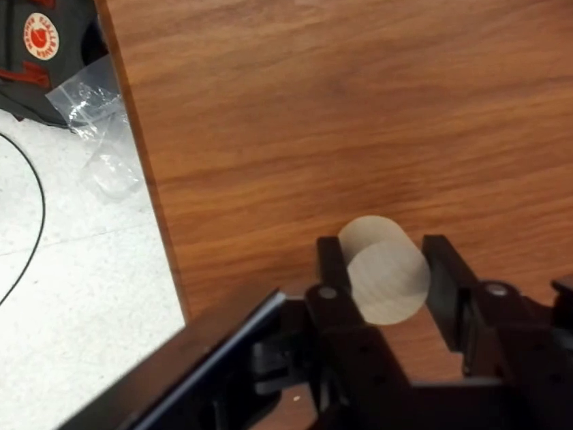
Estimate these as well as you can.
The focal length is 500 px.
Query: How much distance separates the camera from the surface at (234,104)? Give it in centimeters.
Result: around 18.6 centimeters
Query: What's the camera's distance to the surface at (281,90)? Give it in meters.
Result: around 0.185 meters
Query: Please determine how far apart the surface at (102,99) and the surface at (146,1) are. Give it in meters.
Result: around 0.627 meters
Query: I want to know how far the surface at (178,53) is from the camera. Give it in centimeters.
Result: around 18.4 centimeters
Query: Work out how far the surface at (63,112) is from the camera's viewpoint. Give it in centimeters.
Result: around 77.5 centimeters
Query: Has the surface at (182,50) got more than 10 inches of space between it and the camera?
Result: nope
